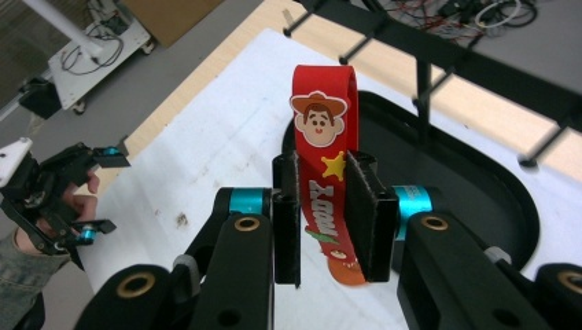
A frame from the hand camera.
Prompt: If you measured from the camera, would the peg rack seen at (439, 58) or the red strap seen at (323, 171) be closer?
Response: red strap

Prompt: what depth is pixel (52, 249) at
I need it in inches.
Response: 13.2

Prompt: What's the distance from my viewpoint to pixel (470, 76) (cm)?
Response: 18.4

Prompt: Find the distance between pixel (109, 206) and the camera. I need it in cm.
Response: 50.8

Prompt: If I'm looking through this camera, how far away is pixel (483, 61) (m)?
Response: 0.177

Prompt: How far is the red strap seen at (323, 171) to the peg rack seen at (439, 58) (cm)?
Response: 13.4

